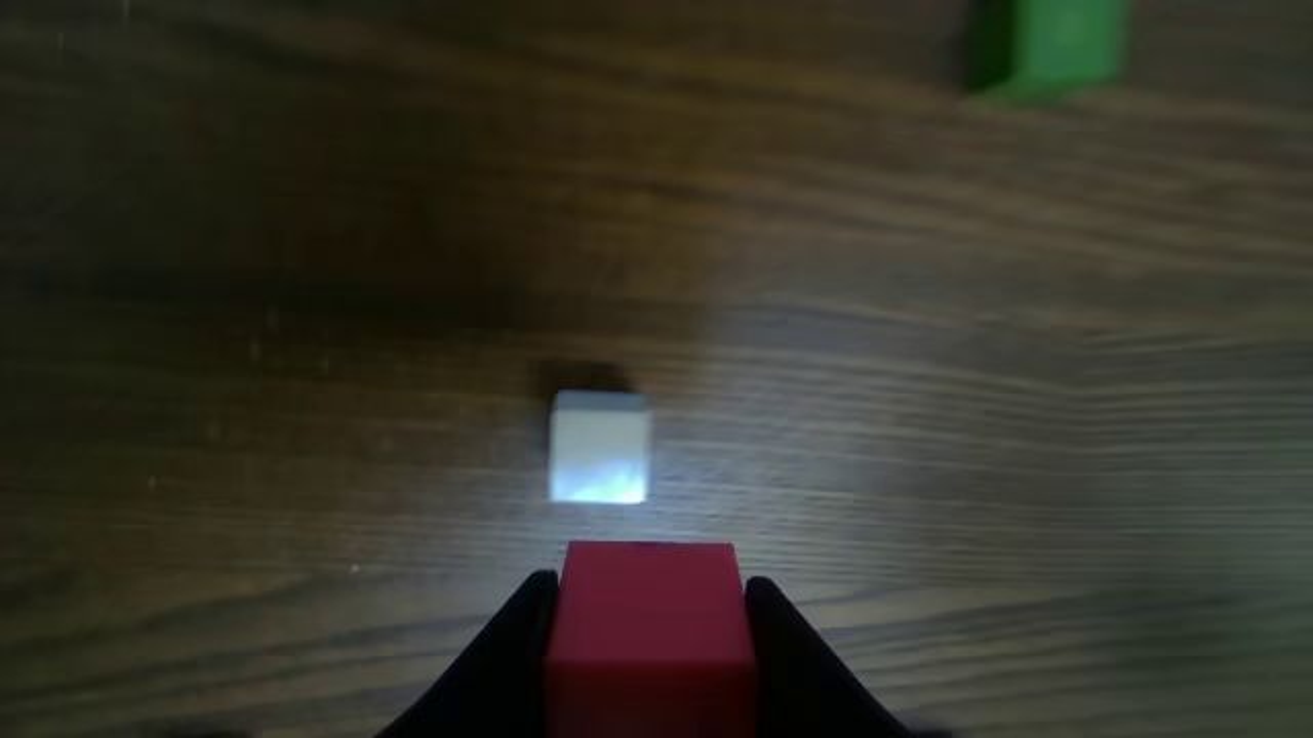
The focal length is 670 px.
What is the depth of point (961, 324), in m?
0.21
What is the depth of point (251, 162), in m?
0.19
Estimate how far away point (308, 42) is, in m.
0.18
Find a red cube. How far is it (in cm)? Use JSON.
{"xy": [645, 613], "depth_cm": 8.4}
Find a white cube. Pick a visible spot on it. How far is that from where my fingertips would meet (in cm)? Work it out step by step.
Where the fingertips would meet: at (645, 615), depth ≈ 9.7 cm
White cube: at (598, 445), depth ≈ 18.8 cm
Ahead = object depth - fingertip depth = 18.8 - 9.7 = 9.1 cm
Right of the fingertips ≈ -1.3 cm
Down from the fingertips ≈ -1.5 cm
Straight-line distance = √(ahead² + right² + down²) = √(9.1² + (-1.3)² + (-1.5)²) = 9.3 cm
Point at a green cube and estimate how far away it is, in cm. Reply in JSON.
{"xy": [1047, 42], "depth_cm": 17.5}
